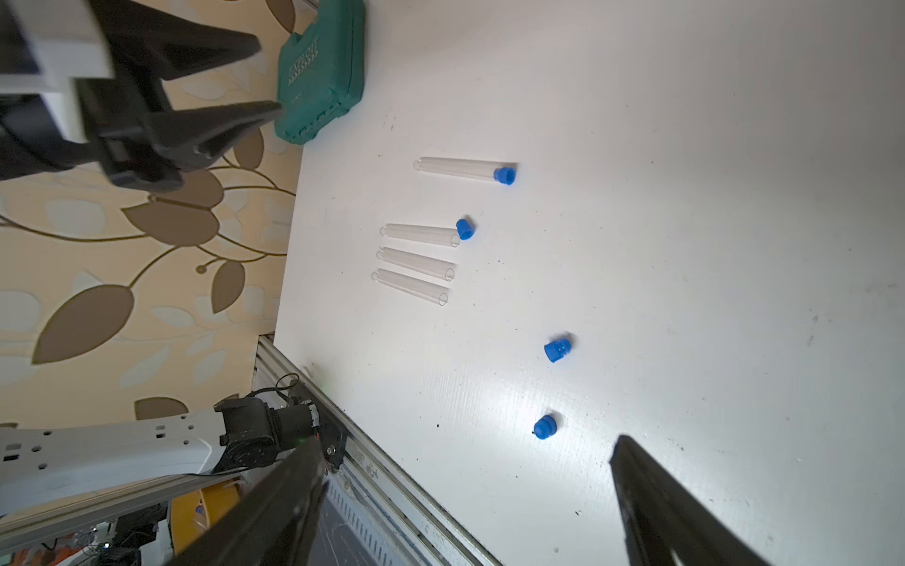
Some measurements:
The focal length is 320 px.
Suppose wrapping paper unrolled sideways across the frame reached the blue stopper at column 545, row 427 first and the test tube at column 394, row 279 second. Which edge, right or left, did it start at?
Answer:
Right
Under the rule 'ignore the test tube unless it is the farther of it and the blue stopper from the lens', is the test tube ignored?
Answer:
No
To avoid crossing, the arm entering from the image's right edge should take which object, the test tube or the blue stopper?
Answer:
The blue stopper
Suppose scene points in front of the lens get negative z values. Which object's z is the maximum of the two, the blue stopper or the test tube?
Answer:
The blue stopper
